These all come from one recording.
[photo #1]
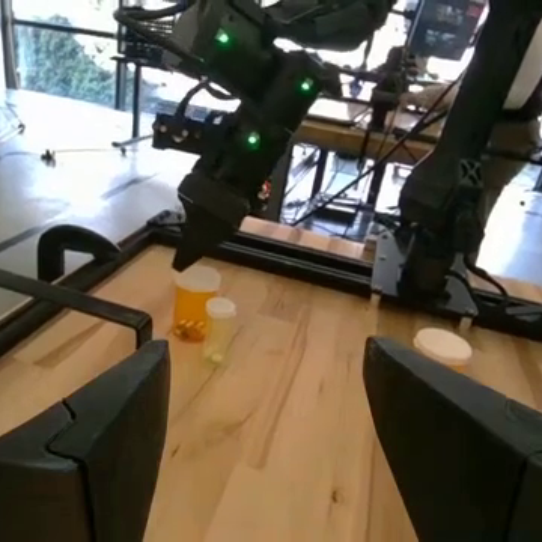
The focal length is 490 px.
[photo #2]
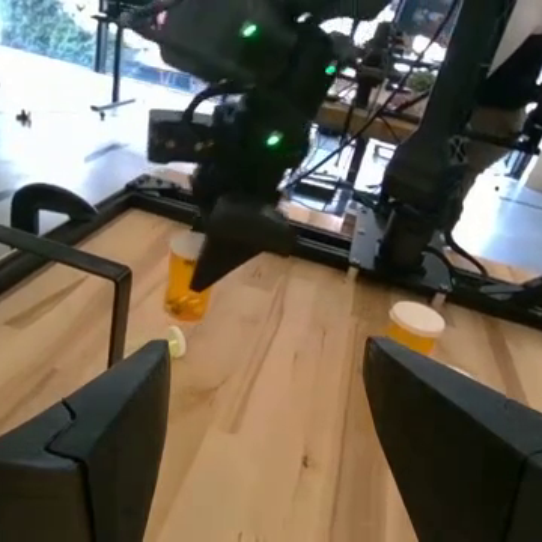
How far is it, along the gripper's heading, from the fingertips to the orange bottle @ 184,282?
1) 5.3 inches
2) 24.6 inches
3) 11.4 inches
3
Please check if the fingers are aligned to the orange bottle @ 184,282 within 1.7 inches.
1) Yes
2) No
2
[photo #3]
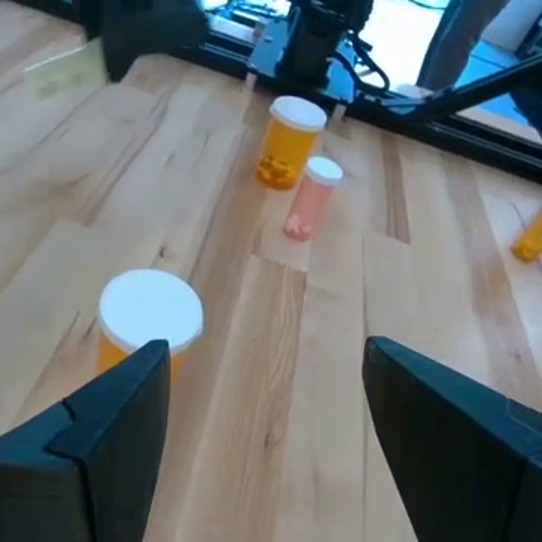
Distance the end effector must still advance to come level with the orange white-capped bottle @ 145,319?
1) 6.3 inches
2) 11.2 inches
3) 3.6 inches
3
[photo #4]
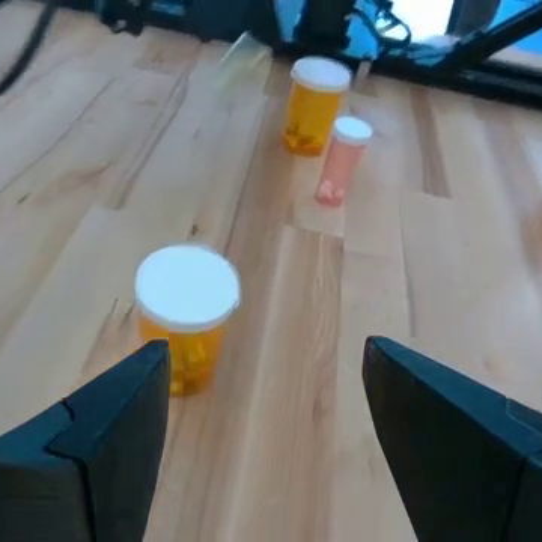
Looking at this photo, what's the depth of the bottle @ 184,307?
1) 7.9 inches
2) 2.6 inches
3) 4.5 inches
1
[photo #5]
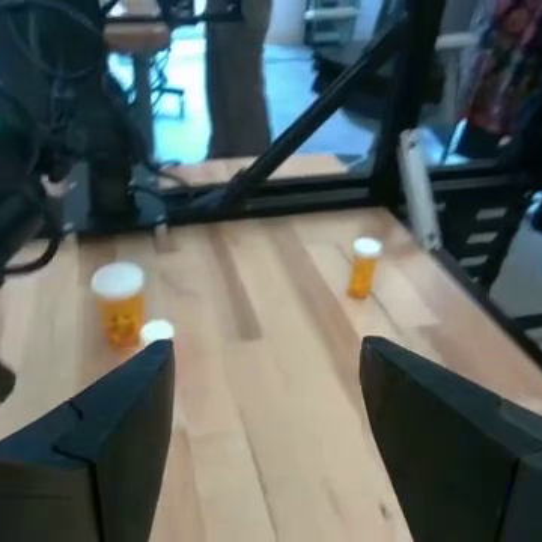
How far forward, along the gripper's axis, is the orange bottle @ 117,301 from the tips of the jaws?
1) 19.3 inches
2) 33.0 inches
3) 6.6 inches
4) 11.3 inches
4
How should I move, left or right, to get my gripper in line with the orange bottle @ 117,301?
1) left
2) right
1
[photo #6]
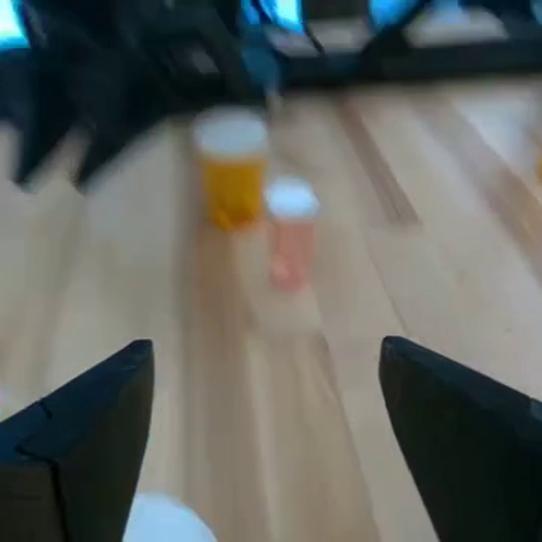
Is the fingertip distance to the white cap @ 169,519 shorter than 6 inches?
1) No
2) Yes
2
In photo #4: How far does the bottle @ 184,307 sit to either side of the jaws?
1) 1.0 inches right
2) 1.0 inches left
2
